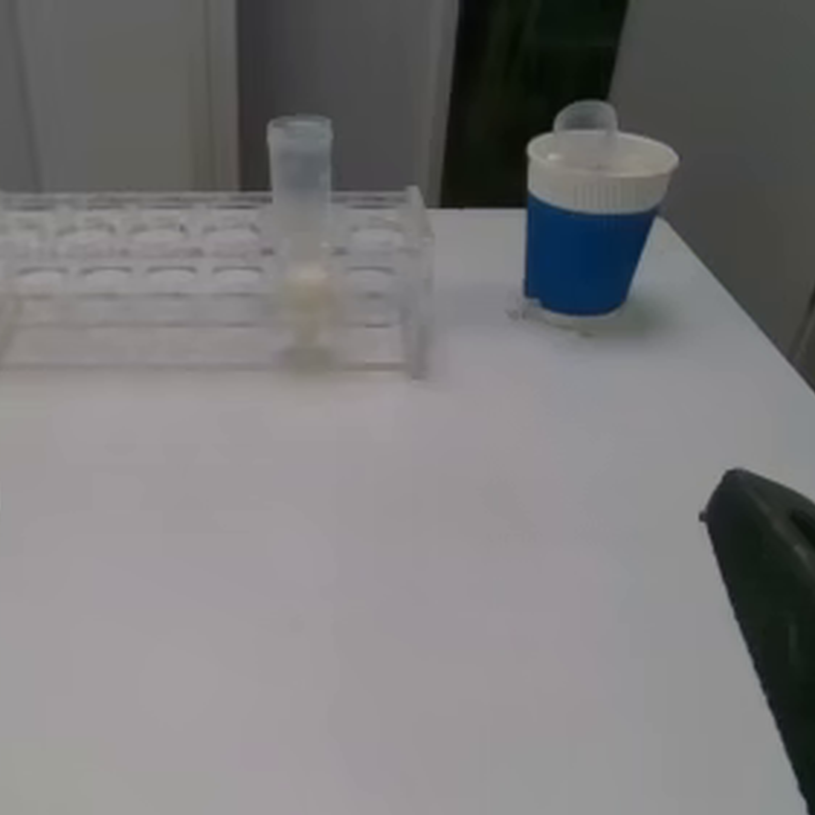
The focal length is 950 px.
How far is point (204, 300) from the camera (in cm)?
49.1
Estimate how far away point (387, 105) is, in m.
1.194
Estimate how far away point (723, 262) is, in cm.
158.2
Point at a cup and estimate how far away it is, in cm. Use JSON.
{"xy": [604, 169], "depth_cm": 50.2}
